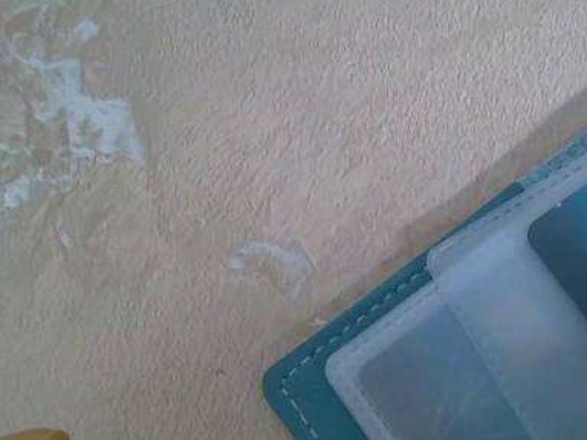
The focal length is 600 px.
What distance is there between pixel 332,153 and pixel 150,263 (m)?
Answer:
Roughly 0.040 metres in a straight line.
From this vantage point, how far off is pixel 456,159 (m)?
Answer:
Around 0.105 metres.
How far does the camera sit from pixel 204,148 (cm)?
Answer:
11.4 centimetres, roughly.
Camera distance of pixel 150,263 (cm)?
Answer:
The camera is 11.5 centimetres from pixel 150,263.
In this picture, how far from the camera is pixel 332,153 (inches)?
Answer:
Maybe 4.3 inches.
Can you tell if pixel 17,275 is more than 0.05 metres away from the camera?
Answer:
yes
